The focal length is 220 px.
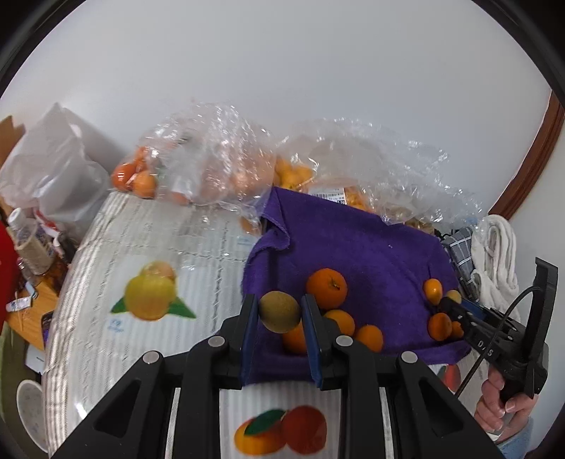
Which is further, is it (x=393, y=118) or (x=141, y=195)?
(x=393, y=118)

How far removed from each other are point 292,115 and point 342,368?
33.9 cm

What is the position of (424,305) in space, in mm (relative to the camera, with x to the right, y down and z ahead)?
(213, 90, 259)

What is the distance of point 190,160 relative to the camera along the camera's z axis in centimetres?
22.8

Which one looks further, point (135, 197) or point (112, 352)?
point (135, 197)

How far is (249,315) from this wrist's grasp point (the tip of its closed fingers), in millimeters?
35

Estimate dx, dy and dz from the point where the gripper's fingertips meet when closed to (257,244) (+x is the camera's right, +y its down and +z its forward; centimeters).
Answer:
(-2.0, -3.5, 6.9)

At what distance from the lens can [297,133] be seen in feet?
0.990

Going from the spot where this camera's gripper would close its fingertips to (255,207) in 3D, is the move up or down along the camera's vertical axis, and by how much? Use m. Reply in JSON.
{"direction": "up", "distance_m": 0.078}

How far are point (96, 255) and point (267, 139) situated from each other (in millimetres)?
264

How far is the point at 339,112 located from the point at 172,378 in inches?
14.80

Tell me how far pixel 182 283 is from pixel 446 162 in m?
0.440

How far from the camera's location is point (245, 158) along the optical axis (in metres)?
0.251

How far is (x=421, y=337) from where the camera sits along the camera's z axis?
0.738ft

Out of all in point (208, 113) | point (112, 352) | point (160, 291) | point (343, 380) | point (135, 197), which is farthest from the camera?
point (135, 197)

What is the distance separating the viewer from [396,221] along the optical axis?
1.028ft

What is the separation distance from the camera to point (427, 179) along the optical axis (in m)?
0.314

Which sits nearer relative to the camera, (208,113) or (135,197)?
(208,113)

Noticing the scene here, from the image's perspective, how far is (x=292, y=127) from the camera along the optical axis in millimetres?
302

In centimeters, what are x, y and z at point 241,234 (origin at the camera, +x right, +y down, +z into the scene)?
(-4.5, -1.2, 25.5)

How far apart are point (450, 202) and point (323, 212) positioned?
260 millimetres

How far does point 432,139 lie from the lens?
1.030 ft

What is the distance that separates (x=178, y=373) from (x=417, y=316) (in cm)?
29.6

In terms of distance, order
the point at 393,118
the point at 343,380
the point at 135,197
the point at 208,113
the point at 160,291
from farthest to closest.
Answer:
the point at 393,118 > the point at 135,197 > the point at 208,113 > the point at 160,291 > the point at 343,380

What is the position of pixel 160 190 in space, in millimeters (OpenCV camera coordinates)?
(-148, -68, 235)

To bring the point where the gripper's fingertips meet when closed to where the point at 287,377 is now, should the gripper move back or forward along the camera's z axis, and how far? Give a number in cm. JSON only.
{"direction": "forward", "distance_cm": 2.8}

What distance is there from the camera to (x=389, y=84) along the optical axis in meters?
0.248
